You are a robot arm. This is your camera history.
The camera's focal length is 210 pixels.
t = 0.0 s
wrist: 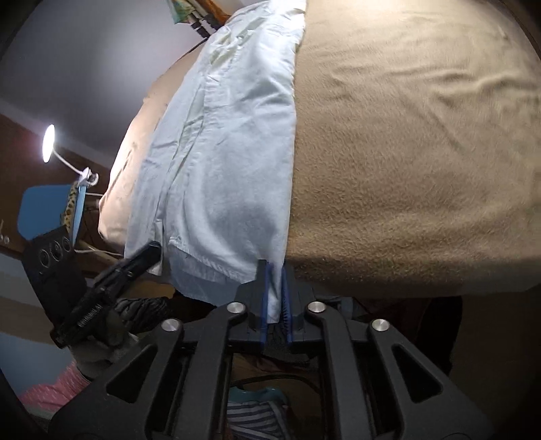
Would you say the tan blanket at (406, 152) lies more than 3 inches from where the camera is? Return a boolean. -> true
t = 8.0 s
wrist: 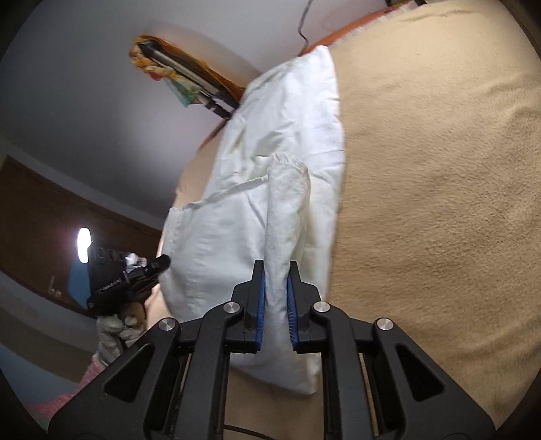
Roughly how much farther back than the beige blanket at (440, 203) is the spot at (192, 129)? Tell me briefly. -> Roughly 21.4 inches farther from the camera.
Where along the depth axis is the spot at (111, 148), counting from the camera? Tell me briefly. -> Depth: 29.9 inches.
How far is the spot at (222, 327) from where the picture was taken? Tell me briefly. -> It's roughly 2.5 inches from the lens.
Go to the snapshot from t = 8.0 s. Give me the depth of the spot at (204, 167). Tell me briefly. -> I'd estimate 18.4 inches.
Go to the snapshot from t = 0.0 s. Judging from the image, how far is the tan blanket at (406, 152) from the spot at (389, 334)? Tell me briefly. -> It's about 3.7 inches.
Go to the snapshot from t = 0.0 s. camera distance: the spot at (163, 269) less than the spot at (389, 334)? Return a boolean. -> false
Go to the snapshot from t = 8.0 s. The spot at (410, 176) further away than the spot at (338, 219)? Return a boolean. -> false
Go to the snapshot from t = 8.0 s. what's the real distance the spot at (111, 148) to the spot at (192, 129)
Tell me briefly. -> Around 21.1 inches.
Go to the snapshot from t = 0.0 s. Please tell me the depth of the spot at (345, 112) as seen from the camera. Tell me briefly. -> I'd say 5.1 inches.
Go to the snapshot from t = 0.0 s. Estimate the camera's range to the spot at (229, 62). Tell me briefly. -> The camera is 9.3 inches from the spot at (229, 62).
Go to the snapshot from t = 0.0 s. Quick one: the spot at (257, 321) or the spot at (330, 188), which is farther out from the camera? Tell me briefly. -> My answer is the spot at (330, 188).
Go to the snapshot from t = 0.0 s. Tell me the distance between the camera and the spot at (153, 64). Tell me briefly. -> 22.6 inches or so.
